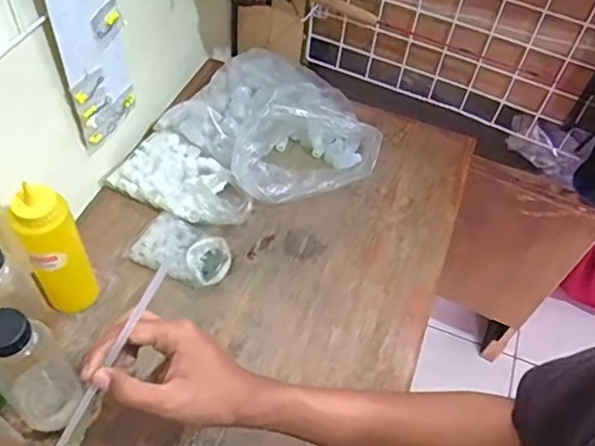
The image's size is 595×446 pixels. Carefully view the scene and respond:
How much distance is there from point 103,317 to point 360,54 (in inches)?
23.48

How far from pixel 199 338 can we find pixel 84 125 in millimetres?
389

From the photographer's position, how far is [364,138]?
2.808ft

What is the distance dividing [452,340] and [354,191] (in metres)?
0.801

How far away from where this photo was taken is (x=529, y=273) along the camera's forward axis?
1203 mm

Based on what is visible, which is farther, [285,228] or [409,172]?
[409,172]

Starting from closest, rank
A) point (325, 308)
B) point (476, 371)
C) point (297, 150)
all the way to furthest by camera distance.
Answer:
point (325, 308), point (297, 150), point (476, 371)

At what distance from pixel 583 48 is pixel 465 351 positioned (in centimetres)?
90.1

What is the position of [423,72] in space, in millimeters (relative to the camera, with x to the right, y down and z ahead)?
(209, -251, 942)

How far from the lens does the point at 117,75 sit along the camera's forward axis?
2.353ft

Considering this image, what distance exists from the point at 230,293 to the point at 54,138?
0.971ft

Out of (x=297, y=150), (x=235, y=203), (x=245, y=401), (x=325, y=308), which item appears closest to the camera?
(x=245, y=401)

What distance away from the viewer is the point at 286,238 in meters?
0.787

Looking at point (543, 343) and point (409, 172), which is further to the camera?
point (543, 343)

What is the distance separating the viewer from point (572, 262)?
1.129 m

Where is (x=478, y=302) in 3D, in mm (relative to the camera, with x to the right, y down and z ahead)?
(423, 185, 1324)

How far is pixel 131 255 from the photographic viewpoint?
739 millimetres

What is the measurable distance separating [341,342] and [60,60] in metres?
0.462

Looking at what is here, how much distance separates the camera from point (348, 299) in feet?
2.420

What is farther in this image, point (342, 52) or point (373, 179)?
point (342, 52)

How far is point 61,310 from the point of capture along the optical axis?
0.689 meters

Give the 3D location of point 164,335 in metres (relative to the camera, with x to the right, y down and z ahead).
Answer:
(-0.098, 0.083, 0.420)

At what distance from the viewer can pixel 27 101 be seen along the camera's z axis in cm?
66.6
